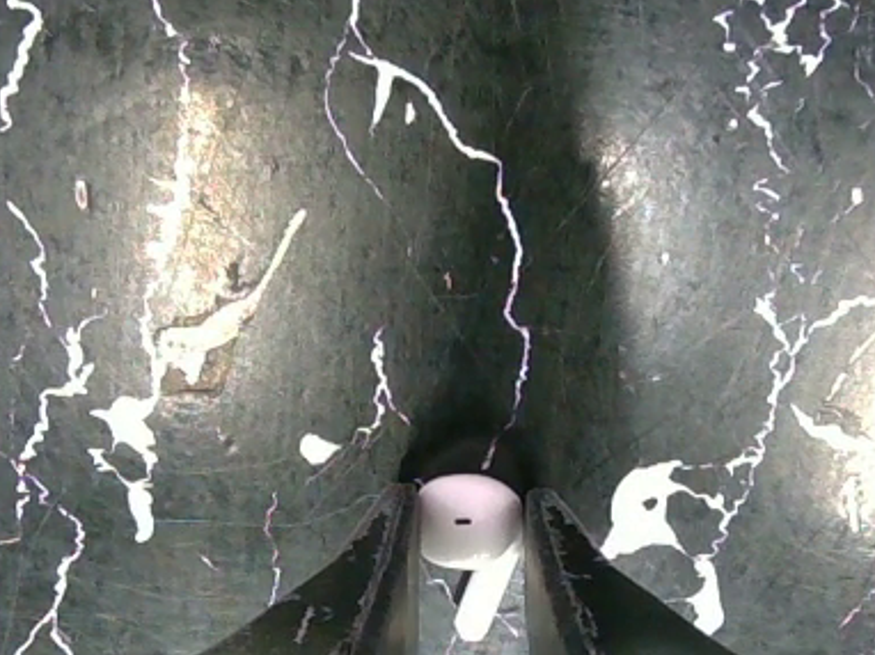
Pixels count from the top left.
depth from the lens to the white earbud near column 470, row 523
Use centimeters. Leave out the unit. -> 14.6
